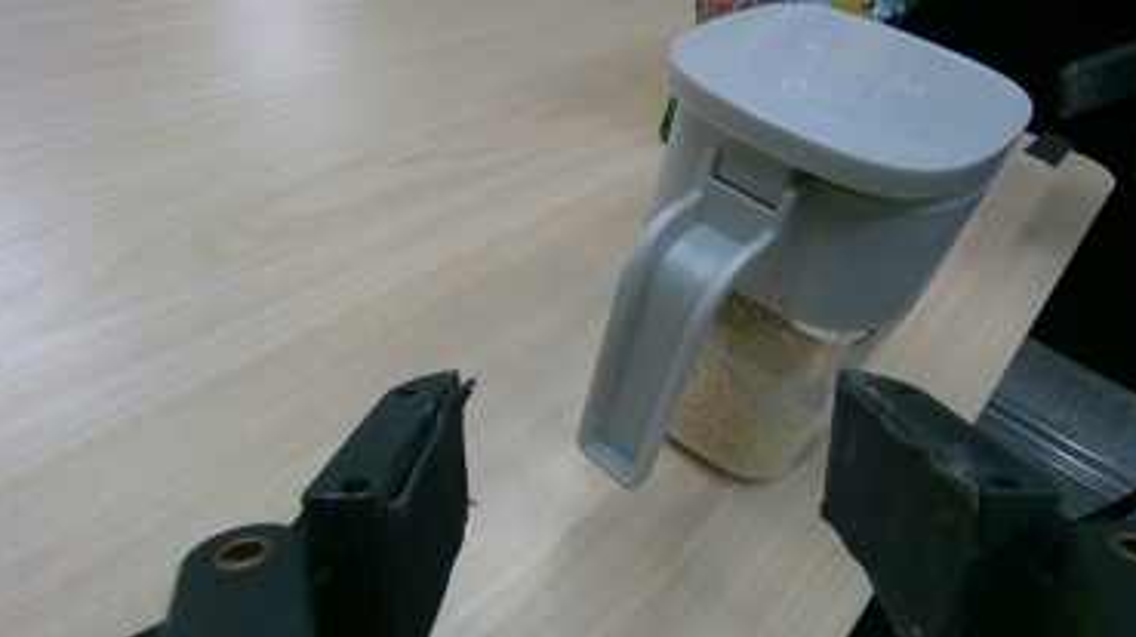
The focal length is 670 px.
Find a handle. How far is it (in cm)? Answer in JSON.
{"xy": [718, 229], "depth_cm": 14.9}
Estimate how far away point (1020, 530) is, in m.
0.068
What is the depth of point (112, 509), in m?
0.175
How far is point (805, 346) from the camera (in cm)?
16.9
